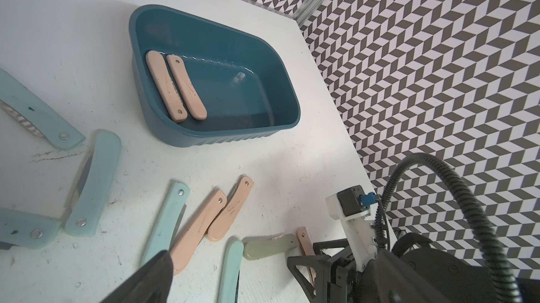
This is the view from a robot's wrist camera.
Question: How far is the blue storage box at column 238, row 75 displaced vertically from the end effector's aim, in the end effector frame?
Answer: up 1.2 centimeters

Question: Estimate how much forward motion is left before the fingertips draw even with the blue storage box at column 238, row 75.
A: 17.2 centimeters
B: 34.6 centimeters
C: 12.1 centimeters
D: 24.4 centimeters
Answer: B

Question: How far left or right should I steer the arm to line up with the blue storage box at column 238, row 75?
A: right 5.0 centimeters
B: left 5.0 centimeters
Answer: B

